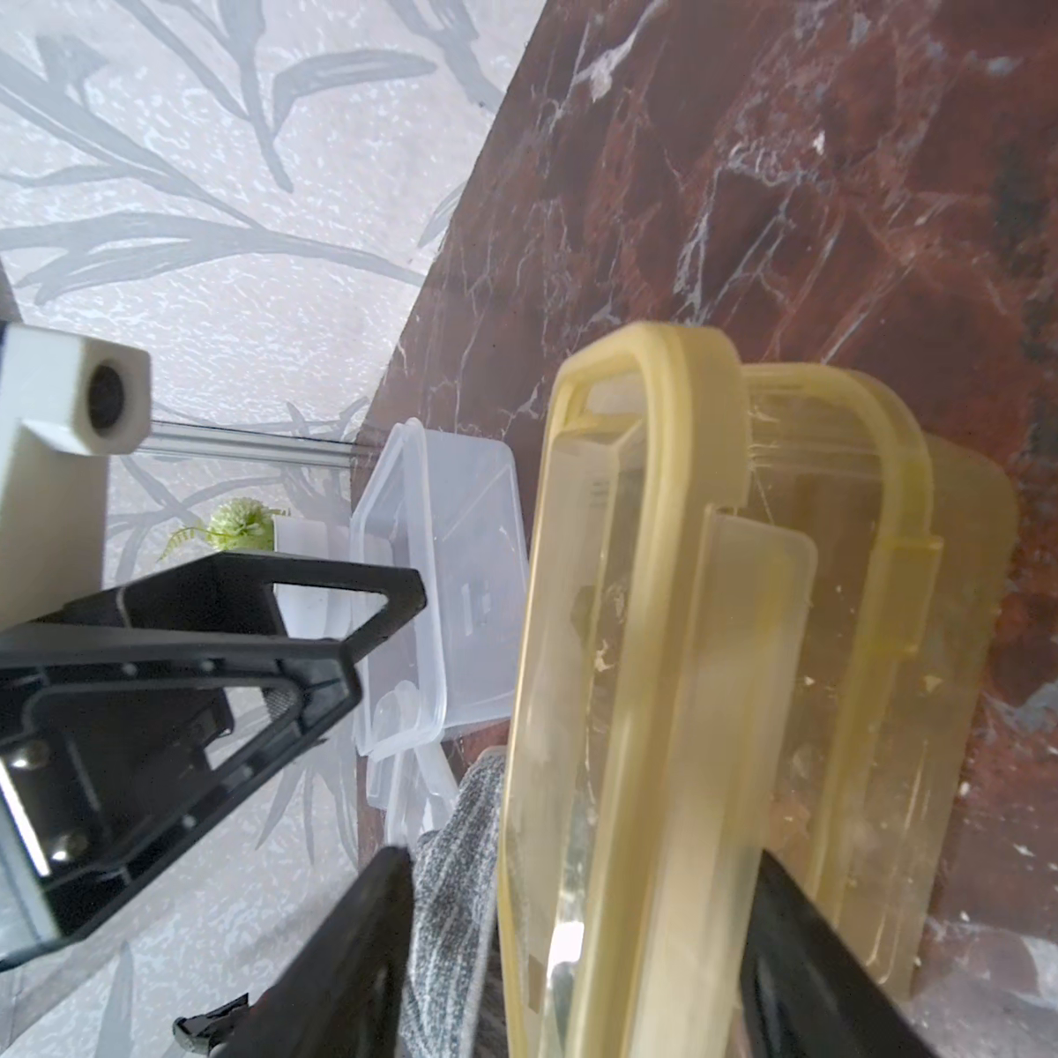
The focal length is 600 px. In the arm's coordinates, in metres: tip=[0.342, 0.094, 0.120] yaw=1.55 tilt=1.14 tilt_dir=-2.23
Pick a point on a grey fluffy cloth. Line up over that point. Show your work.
Grey fluffy cloth: at (453, 989)
Going straight down, the gripper lands at: (939, 781)
Error right in the picture ≈ -0.180 m
Error up in the picture ≈ -0.119 m
Picture right, in the arm's axes = (cos(yaw), sin(yaw)) = (cos(1.55), sin(1.55)) = (0.021, 1.000)
Picture up, in the arm's axes = (-sin(yaw), cos(yaw)) = (-1.000, 0.021)
Move = error right × picture right + error up × picture up = -0.180 × (0.021, 1.000) + (-0.119) × (-1.000, 0.021) = (0.115, -0.182) m
Goal = tip + move = (0.342, 0.094) + (0.115, -0.182) = (0.457, -0.088) m
Length of the move = √(0.115² + (-0.182)²) = 0.215 m
Already lined up (within 0.02 m)? 0.215 ≥ 0.02, so no
